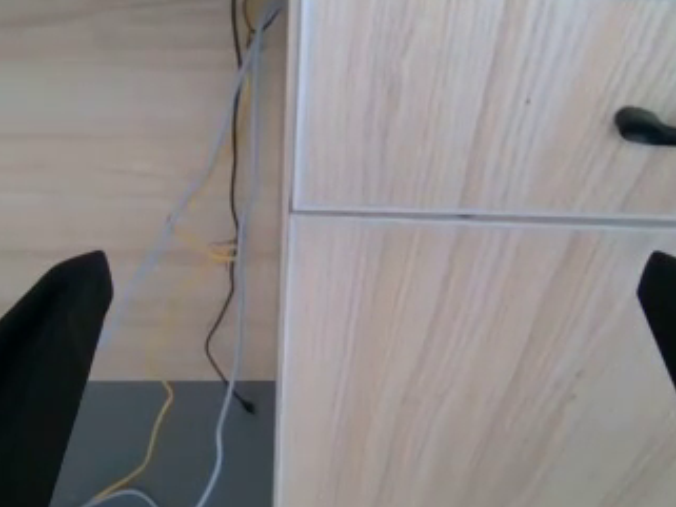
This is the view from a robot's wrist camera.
[request] What is the distance between the camera and pixel (405, 156)?
[reply] about 13.8 inches
[request] Estimate how far from the lens pixel (175, 369) is.
[reply] about 47.3 inches
[request] Quick sanity check: pixel (620, 392) more than 47 inches out from the camera? Reply YES or NO.
[reply] NO
[request] Is pixel (312, 32) less than 6 inches from the camera? Reply YES or NO.
[reply] NO
[request] depth of pixel (135, 438)
[reply] about 45.0 inches
[request] What's the camera's distance to pixel (434, 320)?
[reply] about 16.9 inches
[request] How much distance separates the camera from pixel (95, 474)?
[reply] about 43.3 inches
